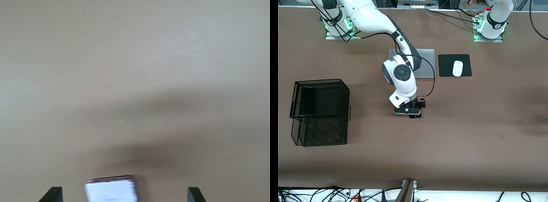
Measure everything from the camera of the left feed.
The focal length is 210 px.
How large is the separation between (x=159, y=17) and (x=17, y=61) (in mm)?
219

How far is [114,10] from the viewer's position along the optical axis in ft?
0.936

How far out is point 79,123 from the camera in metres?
0.317

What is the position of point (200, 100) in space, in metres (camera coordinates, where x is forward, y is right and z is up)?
(0.279, 0.087, 0.001)

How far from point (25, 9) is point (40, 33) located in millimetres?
41

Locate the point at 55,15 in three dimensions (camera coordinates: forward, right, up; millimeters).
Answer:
(302, -111, 119)

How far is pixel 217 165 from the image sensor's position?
0.934 feet

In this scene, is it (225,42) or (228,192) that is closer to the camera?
(225,42)

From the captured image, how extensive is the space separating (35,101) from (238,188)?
323mm

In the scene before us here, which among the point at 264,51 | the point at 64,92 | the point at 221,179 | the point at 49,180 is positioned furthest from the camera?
the point at 49,180

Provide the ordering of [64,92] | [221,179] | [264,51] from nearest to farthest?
[264,51]
[221,179]
[64,92]

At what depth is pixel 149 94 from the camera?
0.291 m

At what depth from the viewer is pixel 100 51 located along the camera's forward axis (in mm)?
296

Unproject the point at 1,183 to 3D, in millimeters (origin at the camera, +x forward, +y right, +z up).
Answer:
(360, -232, -144)

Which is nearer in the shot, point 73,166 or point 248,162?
point 248,162

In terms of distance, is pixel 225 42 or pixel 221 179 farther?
pixel 221 179

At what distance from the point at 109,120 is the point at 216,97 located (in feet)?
0.493

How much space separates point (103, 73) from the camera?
300 millimetres

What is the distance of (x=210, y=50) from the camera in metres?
0.269

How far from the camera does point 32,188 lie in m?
0.349

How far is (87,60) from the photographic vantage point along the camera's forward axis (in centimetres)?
30.2

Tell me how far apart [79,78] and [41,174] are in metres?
0.174

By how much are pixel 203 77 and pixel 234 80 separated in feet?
0.125
